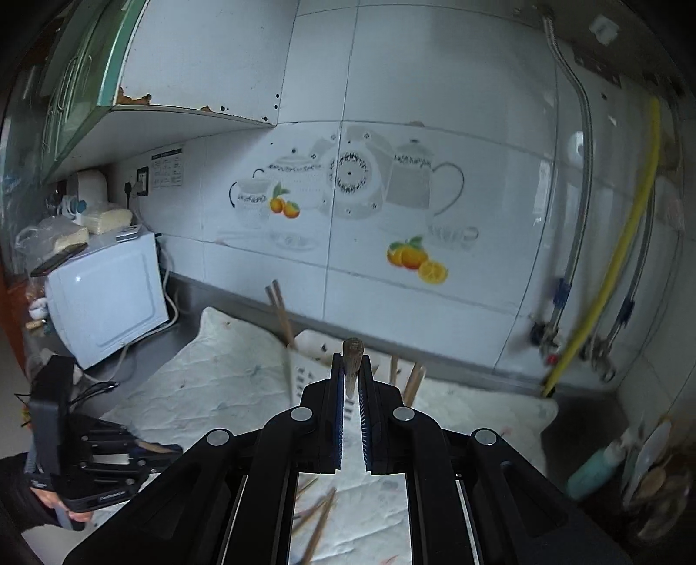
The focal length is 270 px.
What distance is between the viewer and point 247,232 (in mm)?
497

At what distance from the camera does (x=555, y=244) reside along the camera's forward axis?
0.307 m

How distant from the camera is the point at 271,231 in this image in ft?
1.563

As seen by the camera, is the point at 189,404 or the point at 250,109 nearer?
the point at 250,109

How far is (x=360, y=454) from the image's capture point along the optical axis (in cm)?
36.7

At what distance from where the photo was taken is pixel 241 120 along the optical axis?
1.063 feet

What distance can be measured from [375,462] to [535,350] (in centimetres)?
44.5

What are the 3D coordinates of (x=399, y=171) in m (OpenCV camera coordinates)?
(0.076, -0.183, 0.360)

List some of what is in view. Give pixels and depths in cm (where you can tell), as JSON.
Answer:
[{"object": "white utensil holder", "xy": [311, 348]}, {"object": "bottle", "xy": [596, 467]}, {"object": "loose chopsticks", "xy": [322, 517], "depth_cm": 26.0}]

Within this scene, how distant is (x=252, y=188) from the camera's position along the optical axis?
1.497 ft

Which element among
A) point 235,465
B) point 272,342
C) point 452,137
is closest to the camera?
point 235,465

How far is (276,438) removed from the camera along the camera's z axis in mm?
66

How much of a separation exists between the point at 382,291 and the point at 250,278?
0.922 ft

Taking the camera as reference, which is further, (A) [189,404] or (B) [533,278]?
(A) [189,404]

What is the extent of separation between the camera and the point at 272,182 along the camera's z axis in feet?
1.438

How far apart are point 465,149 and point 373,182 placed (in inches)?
5.91

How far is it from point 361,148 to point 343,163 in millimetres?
37

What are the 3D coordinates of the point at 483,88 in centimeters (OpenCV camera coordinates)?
(19.7, -30.0, 26.0)
